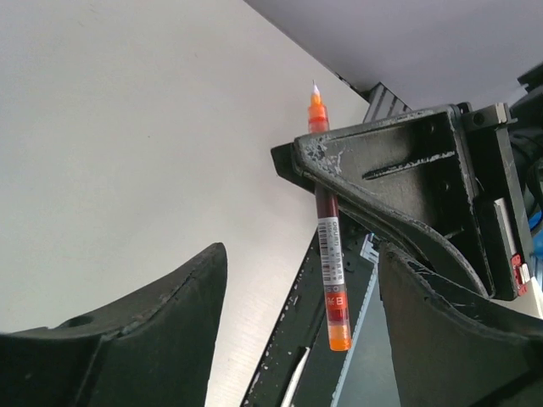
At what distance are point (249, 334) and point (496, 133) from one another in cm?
41.2

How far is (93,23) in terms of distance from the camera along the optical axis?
1.767 feet

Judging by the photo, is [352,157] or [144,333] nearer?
[144,333]

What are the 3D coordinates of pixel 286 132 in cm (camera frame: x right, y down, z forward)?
(2.7, -12.0, 61.9)

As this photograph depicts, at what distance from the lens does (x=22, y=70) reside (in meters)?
0.480

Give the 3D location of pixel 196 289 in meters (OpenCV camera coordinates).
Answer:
(-0.021, 0.025, 0.107)

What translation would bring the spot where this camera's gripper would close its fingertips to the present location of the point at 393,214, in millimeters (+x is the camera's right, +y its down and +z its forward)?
(43, -13, 13)

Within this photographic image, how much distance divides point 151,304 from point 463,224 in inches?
5.96

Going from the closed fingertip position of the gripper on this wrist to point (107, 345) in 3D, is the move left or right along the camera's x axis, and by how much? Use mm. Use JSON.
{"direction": "left", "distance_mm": 39}

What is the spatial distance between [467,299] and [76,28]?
0.604 metres

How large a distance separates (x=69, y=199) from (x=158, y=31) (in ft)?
0.965

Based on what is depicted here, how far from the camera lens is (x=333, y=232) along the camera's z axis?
0.533ft

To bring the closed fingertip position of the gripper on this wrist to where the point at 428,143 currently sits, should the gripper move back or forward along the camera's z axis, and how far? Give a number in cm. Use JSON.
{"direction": "forward", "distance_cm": 2.9}

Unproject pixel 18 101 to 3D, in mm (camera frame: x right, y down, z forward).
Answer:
(-304, -123, 467)

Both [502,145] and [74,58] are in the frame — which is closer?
[502,145]

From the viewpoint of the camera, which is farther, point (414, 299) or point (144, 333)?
point (414, 299)

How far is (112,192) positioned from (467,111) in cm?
42.6

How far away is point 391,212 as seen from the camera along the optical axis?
162mm

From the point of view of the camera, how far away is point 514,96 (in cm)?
65.3

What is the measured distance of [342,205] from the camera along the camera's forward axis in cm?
17.1

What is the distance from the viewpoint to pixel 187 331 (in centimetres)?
10.1

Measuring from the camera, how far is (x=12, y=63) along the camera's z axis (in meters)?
0.478

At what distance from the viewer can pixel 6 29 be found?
488 millimetres

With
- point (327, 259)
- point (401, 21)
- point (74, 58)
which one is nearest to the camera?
point (327, 259)

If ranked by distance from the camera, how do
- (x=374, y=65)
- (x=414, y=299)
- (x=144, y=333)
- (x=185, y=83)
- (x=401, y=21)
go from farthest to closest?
(x=374, y=65) > (x=401, y=21) > (x=185, y=83) > (x=414, y=299) > (x=144, y=333)

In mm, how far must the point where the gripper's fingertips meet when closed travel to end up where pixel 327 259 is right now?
19

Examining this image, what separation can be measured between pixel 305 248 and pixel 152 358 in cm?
49.4
